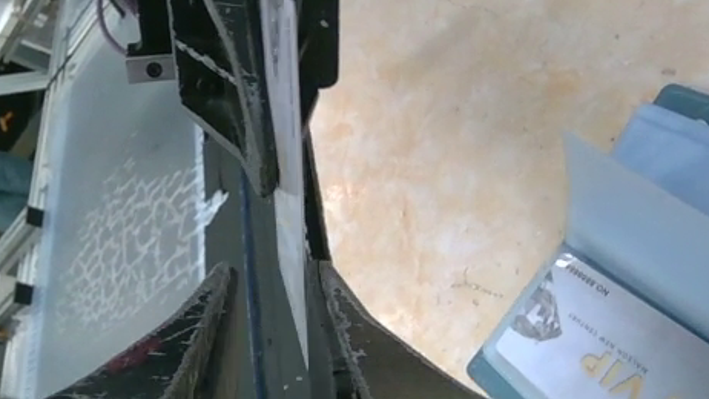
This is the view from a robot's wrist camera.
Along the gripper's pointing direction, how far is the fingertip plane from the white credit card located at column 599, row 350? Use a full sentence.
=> The approach-axis offset between the TCP and the white credit card located at column 599, row 350 is 3.9 cm.
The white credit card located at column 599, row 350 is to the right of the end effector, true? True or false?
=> True.
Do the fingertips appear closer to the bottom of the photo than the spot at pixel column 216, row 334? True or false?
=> False.
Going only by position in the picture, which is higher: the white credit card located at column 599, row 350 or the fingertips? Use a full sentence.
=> In the picture, the fingertips appear higher than the white credit card located at column 599, row 350.
